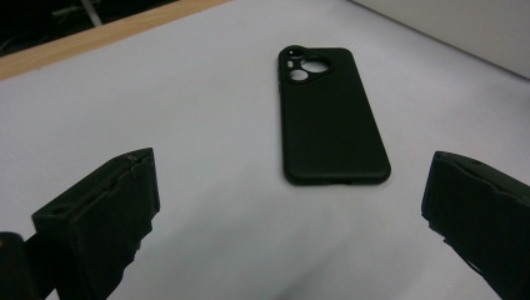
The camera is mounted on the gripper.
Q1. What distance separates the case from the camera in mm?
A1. 223

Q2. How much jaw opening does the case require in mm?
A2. 75

